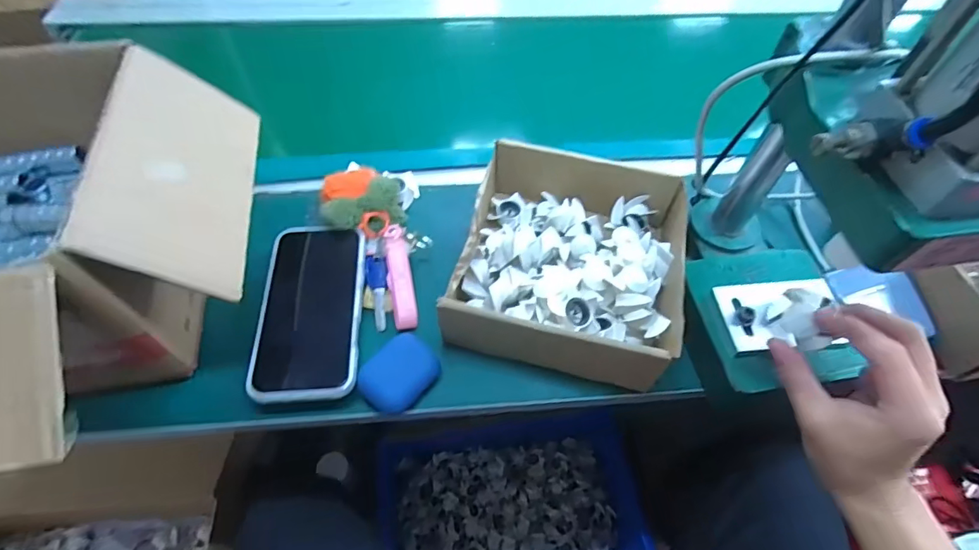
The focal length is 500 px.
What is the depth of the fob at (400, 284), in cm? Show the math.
Edges: (392, 224), (407, 330)
Physical size ≈ 9.9 cm
Size in pixels = √((407 - 392)² + (330 - 224)²) = 107 px
Depth = focal length · physical size / size in pixels = 500 · 9.9 / 107 = 46.3 cm
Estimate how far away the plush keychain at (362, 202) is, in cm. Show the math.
Edges: (319, 210), (404, 210)
Physical size ≈ 8.4 cm
Size in pixels = 404 - 319 = 85 px
Depth = focal length · physical size / size in pixels = 500 · 8.4 / 85 = 49.4 cm
